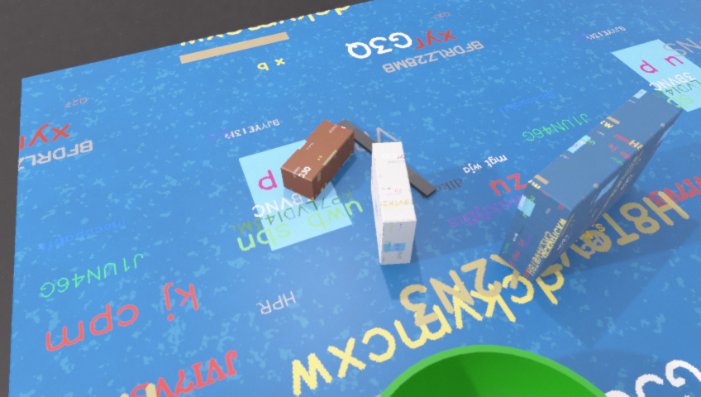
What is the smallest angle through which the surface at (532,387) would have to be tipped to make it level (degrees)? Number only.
65
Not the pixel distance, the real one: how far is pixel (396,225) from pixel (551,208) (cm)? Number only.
9.0
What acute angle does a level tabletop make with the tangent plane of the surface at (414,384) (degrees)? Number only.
77
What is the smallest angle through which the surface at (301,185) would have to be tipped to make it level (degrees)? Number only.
90
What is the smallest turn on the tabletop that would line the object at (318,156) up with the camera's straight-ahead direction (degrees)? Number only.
31
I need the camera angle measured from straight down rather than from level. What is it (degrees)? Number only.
40
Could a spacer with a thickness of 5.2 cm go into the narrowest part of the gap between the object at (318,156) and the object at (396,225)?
no
